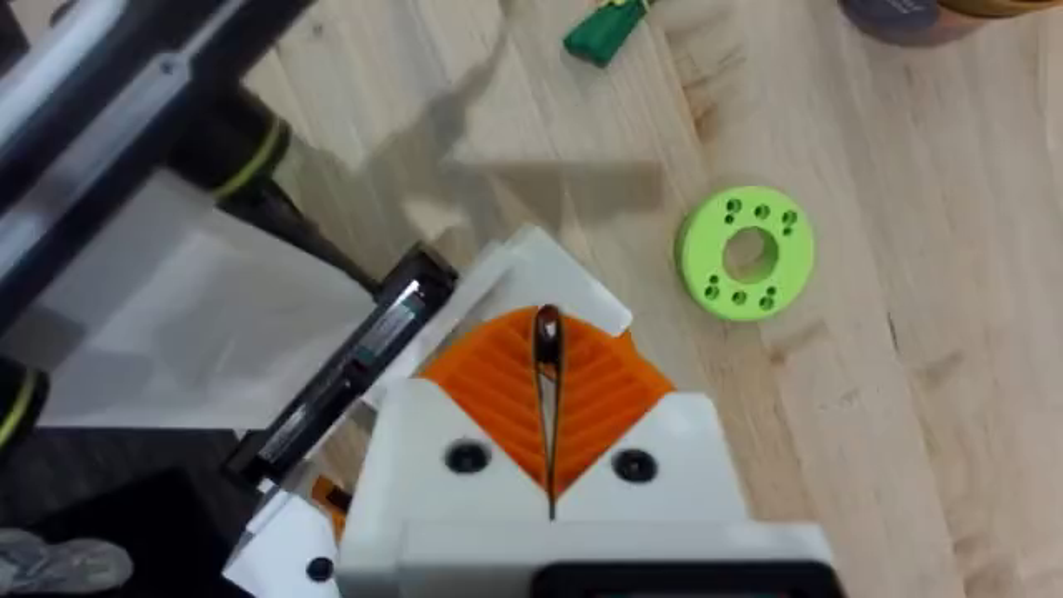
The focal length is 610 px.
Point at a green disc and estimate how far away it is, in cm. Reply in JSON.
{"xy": [748, 296], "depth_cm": 39.8}
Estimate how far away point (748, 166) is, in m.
0.40
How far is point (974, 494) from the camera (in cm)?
46.3
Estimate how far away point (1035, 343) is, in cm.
44.3
